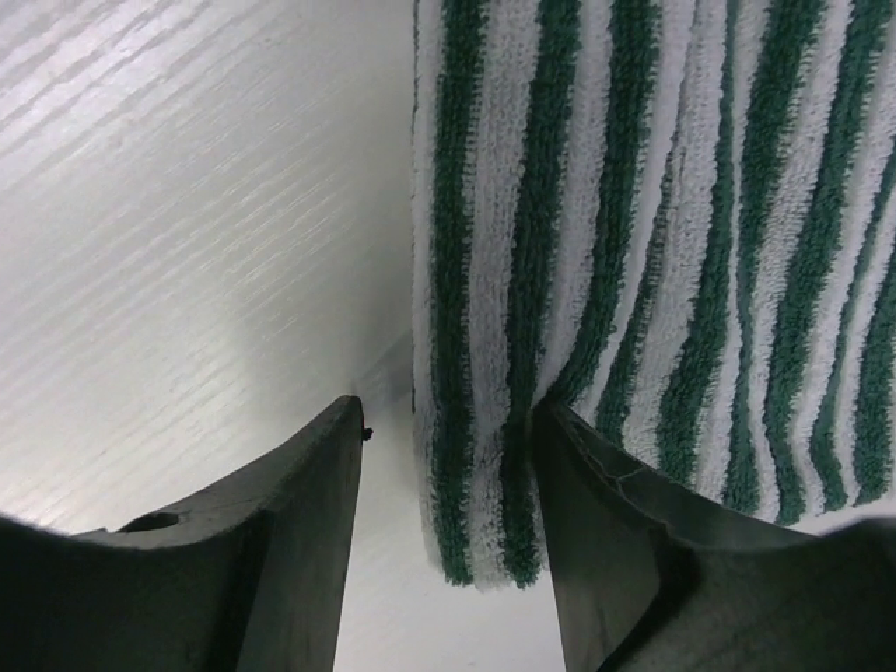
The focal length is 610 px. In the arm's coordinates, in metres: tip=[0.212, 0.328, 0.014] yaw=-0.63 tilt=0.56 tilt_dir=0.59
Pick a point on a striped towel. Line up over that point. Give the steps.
Striped towel: pixel (732, 181)
Going straight down, the gripper lands at: (445, 406)
Offset right in the image ≈ 0.061 m
Offset up in the image ≈ 0.054 m
Image right, in the arm's axes = (cos(yaw), sin(yaw)) = (cos(-0.63), sin(-0.63)) = (0.808, -0.589)
Image up, in the arm's axes = (-sin(yaw), cos(yaw)) = (0.589, 0.808)
Move = offset right × image right + offset up × image up = 0.061 × (0.808, -0.589) + 0.054 × (0.589, 0.808) = (0.081, 0.008) m
New position = tip + move = (0.212, 0.328) + (0.081, 0.008) = (0.293, 0.336) m
Distance to move = √(0.081² + 0.008²) = 0.081 m
Lined up to begin with (within 0.02 m)? 0.081 ≥ 0.02, so no
